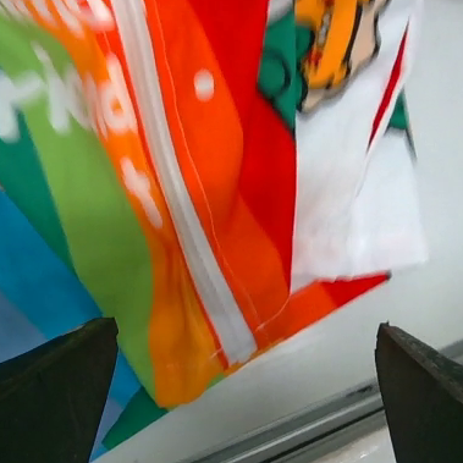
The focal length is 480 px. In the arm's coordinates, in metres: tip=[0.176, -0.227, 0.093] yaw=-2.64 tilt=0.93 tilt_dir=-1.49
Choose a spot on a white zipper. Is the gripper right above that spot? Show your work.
White zipper: pixel (236, 339)
Spot straight below the gripper: (170, 306)
Error right in the picture ≈ 0.036 m
Error up in the picture ≈ -0.018 m
Picture right, in the arm's axes = (cos(yaw), sin(yaw)) = (cos(-2.64), sin(-2.64)) = (-0.877, -0.481)
Picture up, in the arm's axes = (-sin(yaw), cos(yaw)) = (0.481, -0.877)
Move = error right * picture right + error up * picture up = 0.036 * (-0.877, -0.481) + (-0.018) * (0.481, -0.877) = (-0.040, -0.002) m
Target = tip + move = (0.176, -0.227) + (-0.040, -0.002) = (0.136, -0.229) m
Distance to move = sqrt((-0.040)^2 + (-0.002)^2) = 0.040 m
Lined up (within 0.02 m)? 0.040 >= 0.02, so no
